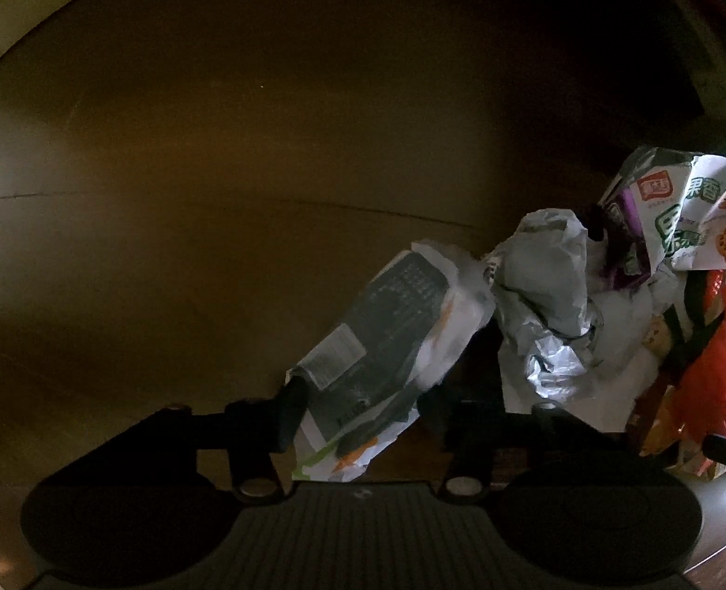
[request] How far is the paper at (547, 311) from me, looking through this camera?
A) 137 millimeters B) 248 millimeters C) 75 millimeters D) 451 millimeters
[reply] A) 137 millimeters
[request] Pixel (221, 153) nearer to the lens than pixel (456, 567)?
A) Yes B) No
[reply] B) No
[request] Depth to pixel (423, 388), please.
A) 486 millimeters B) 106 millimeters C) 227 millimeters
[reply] B) 106 millimeters
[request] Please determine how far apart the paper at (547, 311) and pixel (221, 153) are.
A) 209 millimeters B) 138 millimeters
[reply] A) 209 millimeters
